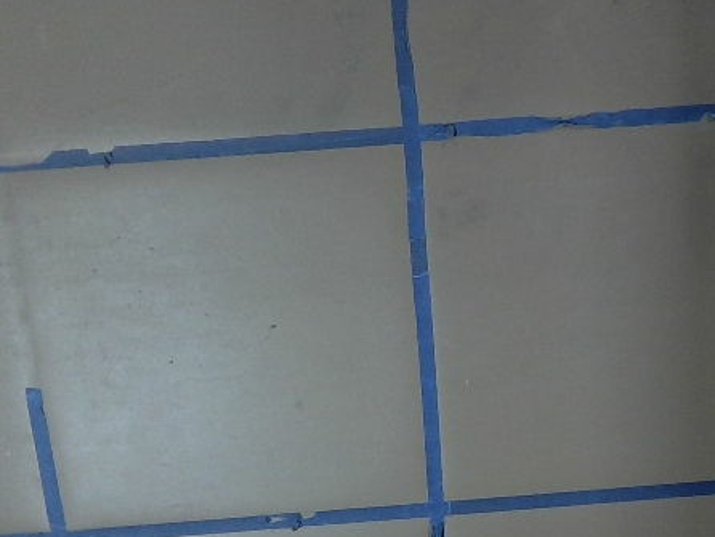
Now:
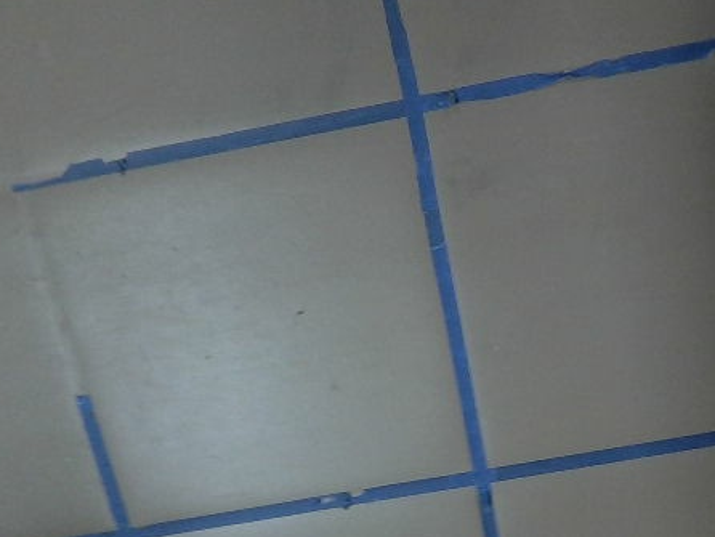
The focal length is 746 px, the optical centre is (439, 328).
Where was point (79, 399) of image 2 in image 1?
[29, 393]
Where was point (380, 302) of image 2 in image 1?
[355, 324]
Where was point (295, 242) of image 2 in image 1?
[276, 255]
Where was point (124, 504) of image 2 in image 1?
[62, 505]
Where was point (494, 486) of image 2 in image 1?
[447, 519]
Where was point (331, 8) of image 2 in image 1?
[339, 28]
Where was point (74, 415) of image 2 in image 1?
[22, 408]
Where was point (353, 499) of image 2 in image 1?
[303, 521]
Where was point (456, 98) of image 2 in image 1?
[454, 131]
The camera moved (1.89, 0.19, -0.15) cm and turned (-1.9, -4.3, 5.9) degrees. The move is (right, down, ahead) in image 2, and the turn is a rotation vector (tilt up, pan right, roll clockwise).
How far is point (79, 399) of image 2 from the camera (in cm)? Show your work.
In image 1: (29, 393)
Lens distortion: small
With the camera's turn undone = (29, 393) rotated by (1.9, 4.3, -5.9) degrees = (107, 404)
Disparity in x = 107 − 79 = 28 px
Pixels from centre = 107 − 439 = -332 px
Depth = (focal length × move right − pixels from centre × move ahead) ÷ disparity = (746 × 1.89 − (-332) × (-0.15)) ÷ 28 = (1409.94 − 49.8) ÷ 28 = 1360.14 ÷ 28 = 48.6 cm
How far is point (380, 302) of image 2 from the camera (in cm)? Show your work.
In image 1: (355, 324)
Lens distortion: small
With the camera's turn undone = (355, 324) rotated by (1.9, 4.3, -5.9) degrees = (410, 305)
Disparity in x = 410 − 380 = 30 px
Pixels from centre = 410 − 439 = -29 px
Depth = (focal length × move right − pixels from centre × move ahead) ÷ disparity = (746 × 1.89 − (-29) × (-0.15)) ÷ 30 = (1409.94 − 4.35) ÷ 30 = 1405.59 ÷ 30 = 46.9 cm
